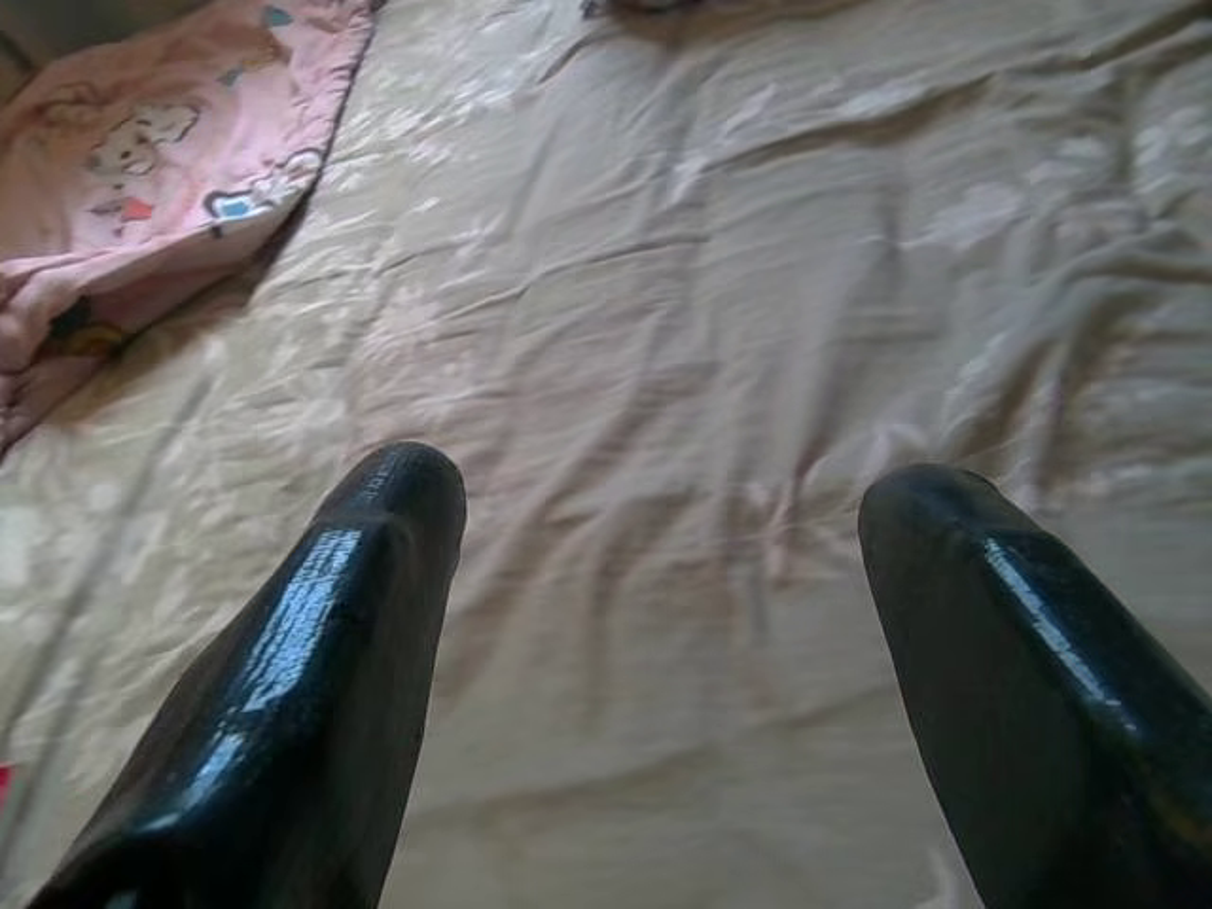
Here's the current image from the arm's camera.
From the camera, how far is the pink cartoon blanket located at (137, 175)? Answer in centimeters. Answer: The depth is 94 centimetres.
